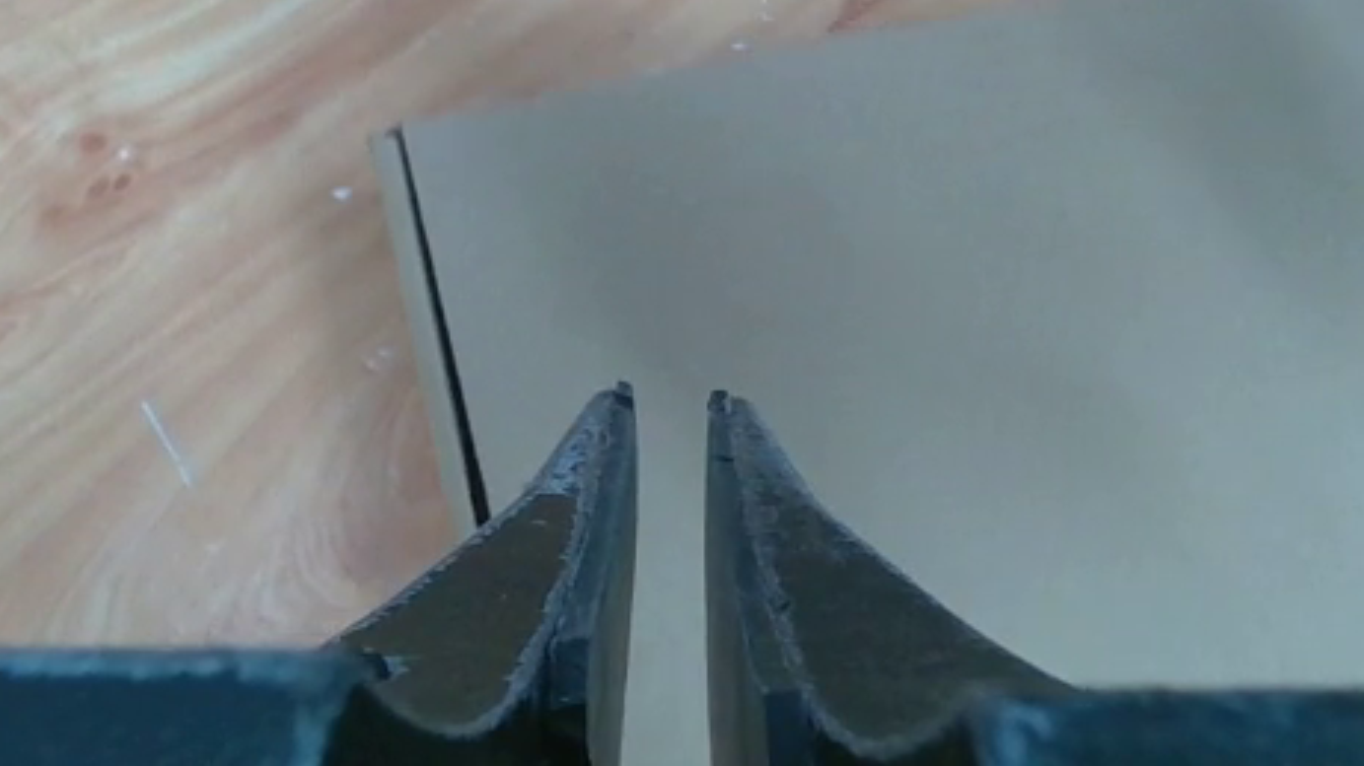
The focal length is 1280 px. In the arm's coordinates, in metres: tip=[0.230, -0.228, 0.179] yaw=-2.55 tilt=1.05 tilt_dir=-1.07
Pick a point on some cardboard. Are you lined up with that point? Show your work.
Cardboard: pixel (1099, 255)
Going straight down, the gripper lands at: (558, 442)
Error right in the picture ≈ 0.115 m
Error up in the picture ≈ 0.042 m
Picture right, in the arm's axes = (cos(yaw), sin(yaw)) = (cos(-2.55), sin(-2.55)) = (-0.830, -0.558)
Picture up, in the arm's axes = (-sin(yaw), cos(yaw)) = (0.558, -0.830)
Move = error right × picture right + error up × picture up = 0.115 × (-0.830, -0.558) + 0.042 × (0.558, -0.830) = (-0.072, -0.099) m
Goal = tip + move = (0.230, -0.228) + (-0.072, -0.099) = (0.158, -0.327) m
Distance to move = √((-0.072)² + (-0.099)²) = 0.122 m
Lined up (within 0.02 m)? 0.122 ≥ 0.02, so no
